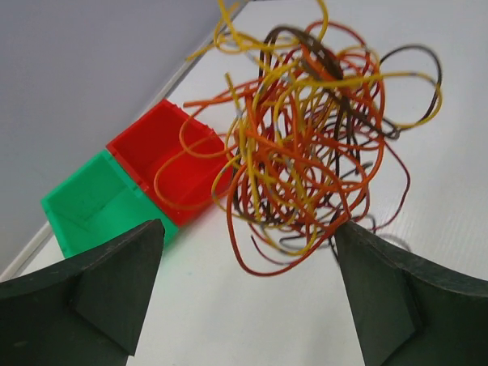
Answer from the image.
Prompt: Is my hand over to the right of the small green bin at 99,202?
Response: Yes

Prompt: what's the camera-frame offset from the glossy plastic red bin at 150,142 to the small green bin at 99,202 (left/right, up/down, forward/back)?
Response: 8.1 cm left, 9.9 cm down, 0.4 cm back

